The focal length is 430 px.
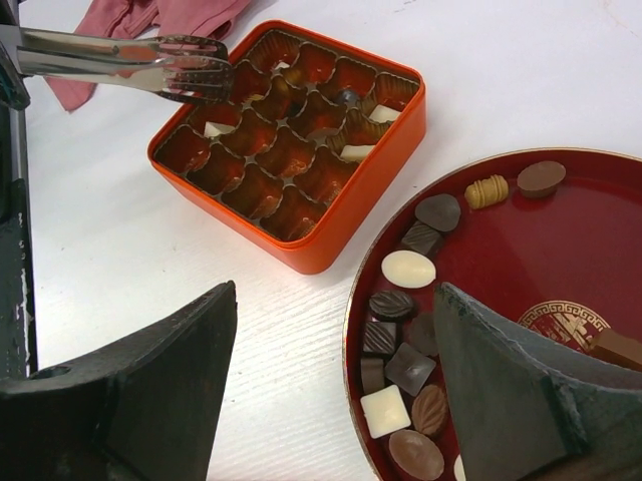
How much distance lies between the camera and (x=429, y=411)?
27.9cm

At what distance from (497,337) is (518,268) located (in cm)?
25.2

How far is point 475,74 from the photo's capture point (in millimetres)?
406

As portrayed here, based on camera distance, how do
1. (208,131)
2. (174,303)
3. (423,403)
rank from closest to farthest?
(423,403) → (174,303) → (208,131)

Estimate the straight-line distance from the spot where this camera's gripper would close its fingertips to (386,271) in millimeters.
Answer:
181

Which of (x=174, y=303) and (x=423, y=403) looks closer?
(x=423, y=403)

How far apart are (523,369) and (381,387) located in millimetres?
229

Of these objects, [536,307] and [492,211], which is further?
[492,211]

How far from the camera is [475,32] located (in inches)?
16.83

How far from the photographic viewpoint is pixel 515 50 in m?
0.407

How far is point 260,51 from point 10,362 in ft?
1.190

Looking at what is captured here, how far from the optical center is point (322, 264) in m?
0.347

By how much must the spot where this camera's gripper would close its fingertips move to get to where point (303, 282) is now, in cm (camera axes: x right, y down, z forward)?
(-1.8, 1.7, 21.0)

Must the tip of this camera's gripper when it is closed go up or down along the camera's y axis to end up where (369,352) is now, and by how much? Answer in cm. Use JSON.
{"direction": "down", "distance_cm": 6.2}

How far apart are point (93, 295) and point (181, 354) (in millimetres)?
353

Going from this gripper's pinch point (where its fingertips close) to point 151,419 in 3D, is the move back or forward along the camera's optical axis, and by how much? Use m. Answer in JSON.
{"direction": "back", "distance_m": 0.067}

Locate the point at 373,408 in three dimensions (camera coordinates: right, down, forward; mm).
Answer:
(35, 112, 287)

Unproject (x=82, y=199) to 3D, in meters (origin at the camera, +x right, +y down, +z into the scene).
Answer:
(-0.245, -0.042, 0.454)

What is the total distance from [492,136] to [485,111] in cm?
2.9

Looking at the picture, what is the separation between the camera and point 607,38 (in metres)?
0.389

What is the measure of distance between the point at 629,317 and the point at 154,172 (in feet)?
1.410

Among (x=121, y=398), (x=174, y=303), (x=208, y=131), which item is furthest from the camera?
(x=208, y=131)

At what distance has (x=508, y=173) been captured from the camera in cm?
34.2

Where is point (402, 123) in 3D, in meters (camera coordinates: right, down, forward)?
(0.064, -0.092, 0.338)

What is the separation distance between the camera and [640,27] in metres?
0.387

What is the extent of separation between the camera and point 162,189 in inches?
17.09

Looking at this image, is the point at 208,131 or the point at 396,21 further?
the point at 396,21
